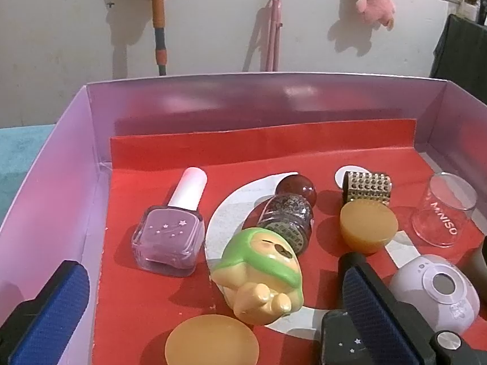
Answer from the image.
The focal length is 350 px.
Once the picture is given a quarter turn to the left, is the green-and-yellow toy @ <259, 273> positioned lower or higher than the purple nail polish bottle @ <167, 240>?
higher
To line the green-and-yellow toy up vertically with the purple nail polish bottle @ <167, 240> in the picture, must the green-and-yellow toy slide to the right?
no
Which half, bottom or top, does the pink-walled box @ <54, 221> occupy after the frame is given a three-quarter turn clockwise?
bottom
